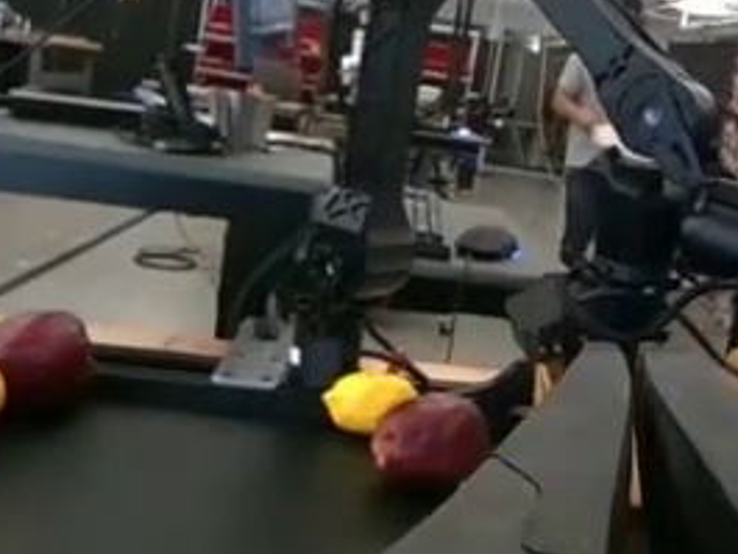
Do you think the spot at <190, 374> or the spot at <636, 327> is closer to the camera?
spot at <636, 327>

depth from camera for the spot at <477, 246>
Measure in mm. Just the number.
1186

Let me know the depth of the spot at <296, 530>. Measure in mm. Just the number.
569

Check whether the spot at <293, 190> lies at a greater depth than the spot at <23, 371>.
yes

How far from the camera would you say the spot at <416, 221> is, in mm? Just the number.
1205

What distance is there between the spot at <190, 374> and the spot at <296, 530>, in mm? Just the number.
251

